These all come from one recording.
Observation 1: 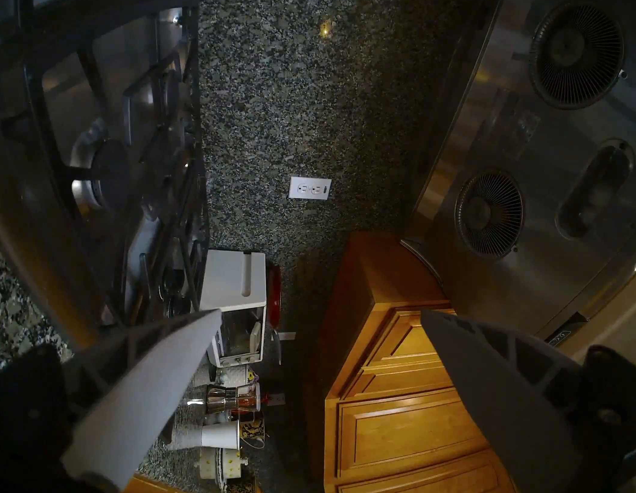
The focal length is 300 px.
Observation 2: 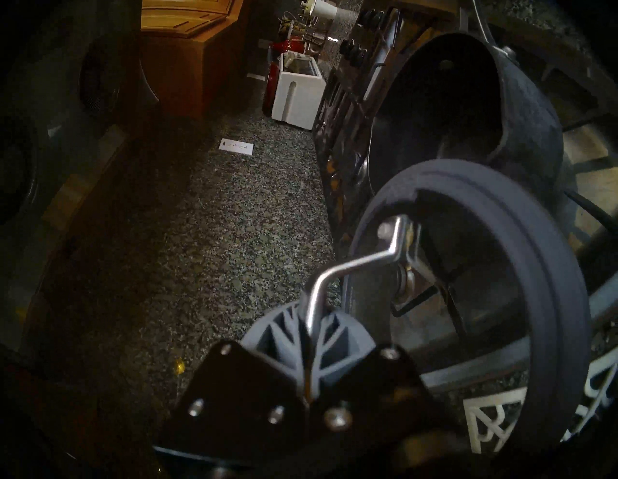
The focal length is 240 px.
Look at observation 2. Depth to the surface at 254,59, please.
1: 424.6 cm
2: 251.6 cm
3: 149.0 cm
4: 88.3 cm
3
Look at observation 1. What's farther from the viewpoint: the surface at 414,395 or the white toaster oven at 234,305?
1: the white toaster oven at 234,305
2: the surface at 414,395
2
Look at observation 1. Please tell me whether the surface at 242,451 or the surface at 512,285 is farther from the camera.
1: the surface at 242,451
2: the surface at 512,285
1
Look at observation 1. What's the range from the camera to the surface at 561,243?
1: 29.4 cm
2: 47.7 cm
2
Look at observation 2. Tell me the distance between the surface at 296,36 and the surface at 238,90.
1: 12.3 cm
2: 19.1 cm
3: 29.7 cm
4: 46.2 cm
4
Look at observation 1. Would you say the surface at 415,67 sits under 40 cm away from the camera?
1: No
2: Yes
1
